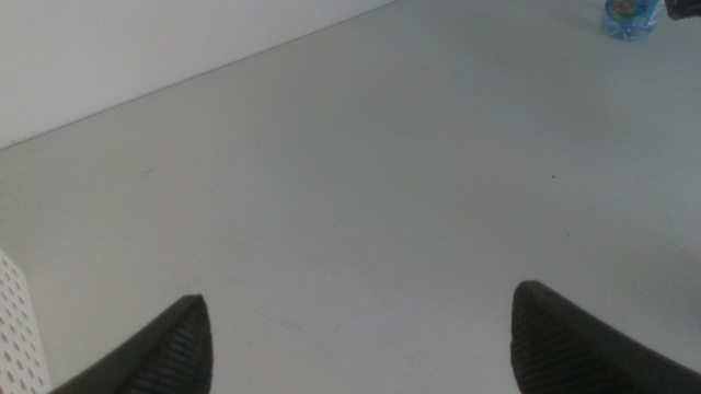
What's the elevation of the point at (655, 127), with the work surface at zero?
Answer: 0.000m.
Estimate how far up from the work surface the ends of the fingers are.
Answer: 0.280m.
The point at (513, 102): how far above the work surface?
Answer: 0.000m.
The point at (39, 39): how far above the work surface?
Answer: 0.108m.
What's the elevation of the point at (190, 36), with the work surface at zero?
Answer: 0.053m.
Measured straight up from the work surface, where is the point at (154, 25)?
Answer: 0.081m.
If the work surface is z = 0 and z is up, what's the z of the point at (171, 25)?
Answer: 0.074m.
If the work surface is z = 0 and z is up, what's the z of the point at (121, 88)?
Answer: 0.020m.
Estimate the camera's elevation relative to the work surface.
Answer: 0.394m.
